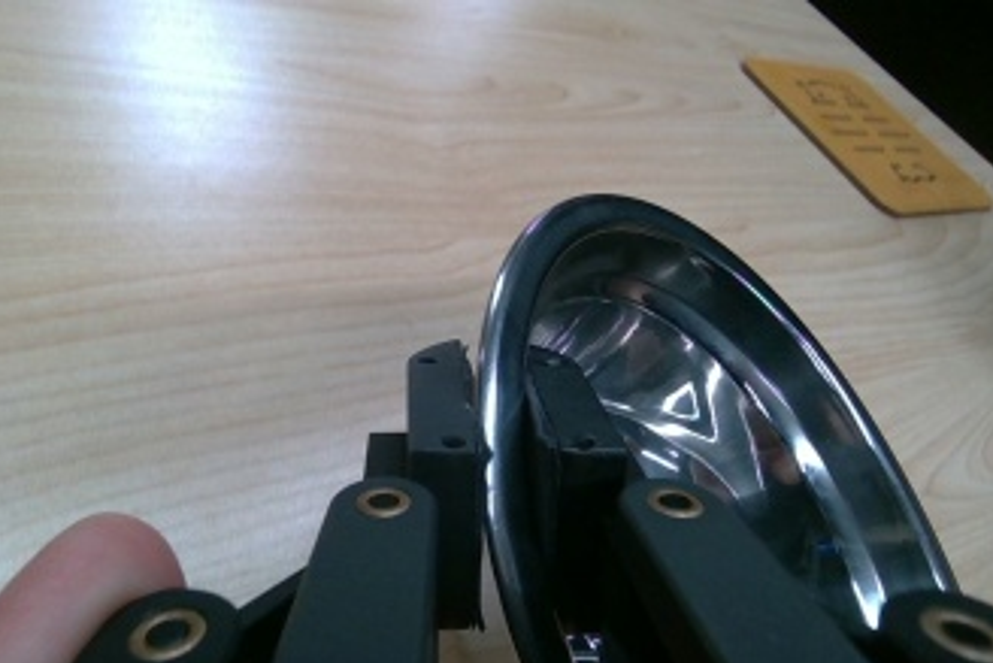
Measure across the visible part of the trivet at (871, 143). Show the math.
Physical size ~ 14.3 cm
Opposite edges: (780, 61), (948, 213)
Size in the image = sqrt((948 - 780)**2 + (213 - 61)**2) = 227 px
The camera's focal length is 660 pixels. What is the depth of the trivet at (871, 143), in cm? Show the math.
Depth = focal length * physical size / size in the image = 660 * 14.3 / 227 = 41.6 cm
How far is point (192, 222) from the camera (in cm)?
18.8
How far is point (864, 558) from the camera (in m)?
0.15
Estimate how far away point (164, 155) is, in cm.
19.8
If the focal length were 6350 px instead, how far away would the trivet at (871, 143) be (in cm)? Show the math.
Depth = focal length * physical size / size in the image = 6350 * 14.3 / 227 = 400.0 cm
